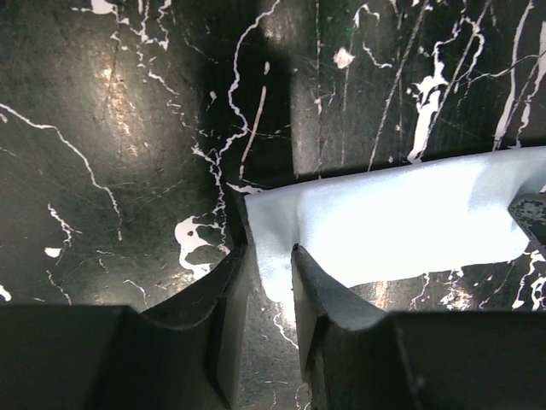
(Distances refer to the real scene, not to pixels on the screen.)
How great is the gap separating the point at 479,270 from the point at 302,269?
0.418 feet

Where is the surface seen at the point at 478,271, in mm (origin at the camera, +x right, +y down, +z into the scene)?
(114, 35, 185)

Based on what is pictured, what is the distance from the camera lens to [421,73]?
120 mm

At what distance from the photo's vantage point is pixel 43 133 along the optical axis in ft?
0.366

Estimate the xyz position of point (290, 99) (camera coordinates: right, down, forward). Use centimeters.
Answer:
(0.6, -3.9, 11.8)

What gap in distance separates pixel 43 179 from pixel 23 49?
44 millimetres

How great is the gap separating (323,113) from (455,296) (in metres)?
0.143

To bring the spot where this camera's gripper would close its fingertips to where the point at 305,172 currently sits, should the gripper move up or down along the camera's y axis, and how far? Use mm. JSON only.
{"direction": "up", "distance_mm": 34}

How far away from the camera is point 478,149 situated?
5.55 inches

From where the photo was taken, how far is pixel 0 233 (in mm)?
129

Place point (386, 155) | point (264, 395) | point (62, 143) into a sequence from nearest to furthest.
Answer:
1. point (62, 143)
2. point (386, 155)
3. point (264, 395)

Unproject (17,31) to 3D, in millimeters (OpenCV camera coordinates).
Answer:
(-74, -51, 96)

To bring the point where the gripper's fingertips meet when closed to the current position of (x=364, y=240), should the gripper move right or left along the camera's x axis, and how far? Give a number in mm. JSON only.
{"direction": "right", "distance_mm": 44}

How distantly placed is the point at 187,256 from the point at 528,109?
0.512ft

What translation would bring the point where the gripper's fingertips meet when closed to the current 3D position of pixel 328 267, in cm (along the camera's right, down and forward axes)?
(2.8, 1.0, 1.3)

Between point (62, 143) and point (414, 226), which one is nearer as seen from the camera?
point (62, 143)

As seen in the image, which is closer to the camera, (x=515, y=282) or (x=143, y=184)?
(x=143, y=184)

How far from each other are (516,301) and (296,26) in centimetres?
21.1

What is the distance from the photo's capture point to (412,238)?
160 mm

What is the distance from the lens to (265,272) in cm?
15.9

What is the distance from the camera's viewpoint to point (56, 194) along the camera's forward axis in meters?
0.124

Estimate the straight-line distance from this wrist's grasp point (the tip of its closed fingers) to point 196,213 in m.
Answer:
0.037

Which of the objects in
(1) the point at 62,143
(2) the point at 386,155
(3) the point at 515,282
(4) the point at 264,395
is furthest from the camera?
(4) the point at 264,395

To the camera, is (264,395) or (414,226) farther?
(264,395)

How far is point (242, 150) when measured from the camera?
12.6 cm

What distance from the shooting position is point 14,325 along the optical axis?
0.106 feet
